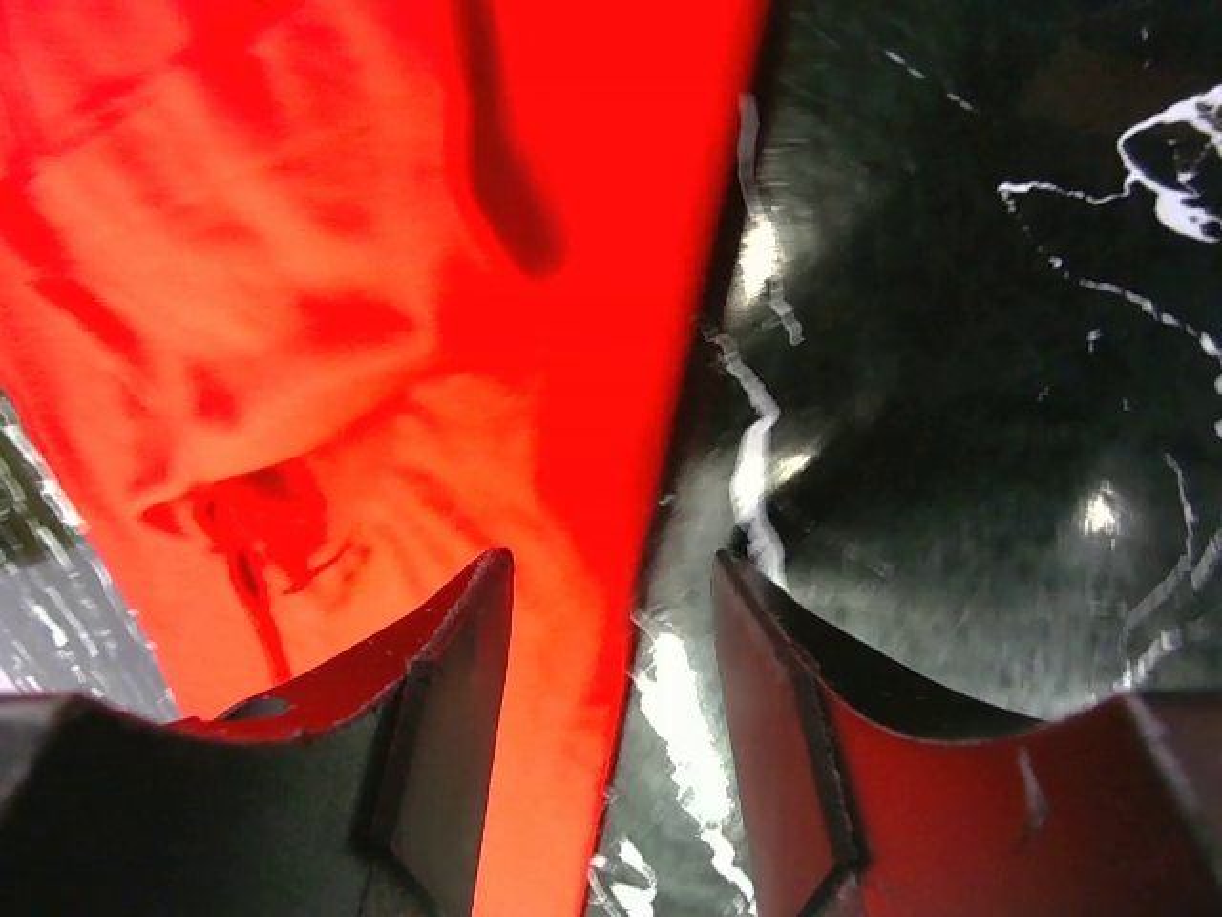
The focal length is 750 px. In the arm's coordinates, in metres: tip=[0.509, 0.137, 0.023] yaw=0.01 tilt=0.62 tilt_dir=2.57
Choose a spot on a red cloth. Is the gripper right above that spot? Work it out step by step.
Red cloth: pixel (354, 262)
Where the gripper would land: (646, 526)
Error right in the picture ≈ -0.055 m
Error up in the picture ≈ 0.054 m
Picture right, in the arm's axes = (cos(yaw), sin(yaw)) = (cos(0.01), sin(0.01)) = (1.000, 0.010)
Picture up, in the arm's axes = (-sin(yaw), cos(yaw)) = (-0.010, 1.000)
Move = error right × picture right + error up × picture up = -0.055 × (1.000, 0.010) + 0.054 × (-0.010, 1.000) = (-0.056, 0.053) m
New position = tip + move = (0.509, 0.137) + (-0.056, 0.053) = (0.453, 0.190) m
Length of the move = √((-0.056)² + 0.053²) = 0.077 m
Lined up (within 0.02 m)? 0.077 ≥ 0.02, so no
